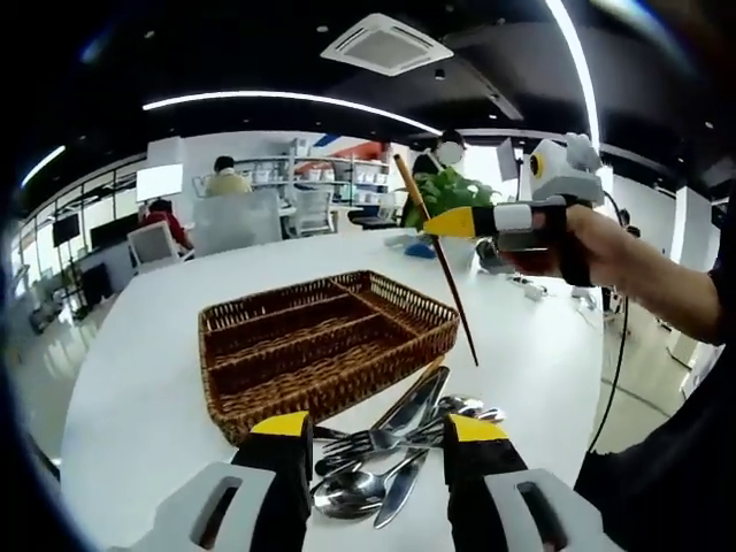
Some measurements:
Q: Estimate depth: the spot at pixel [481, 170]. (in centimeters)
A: 407.2 cm
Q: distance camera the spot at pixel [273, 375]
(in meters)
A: 0.268 m
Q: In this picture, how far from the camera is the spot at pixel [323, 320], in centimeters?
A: 39.7 cm
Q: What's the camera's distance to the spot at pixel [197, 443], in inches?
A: 6.5 in
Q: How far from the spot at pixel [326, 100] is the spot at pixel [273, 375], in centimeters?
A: 419.8 cm
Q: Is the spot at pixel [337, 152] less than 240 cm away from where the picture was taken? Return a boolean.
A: false
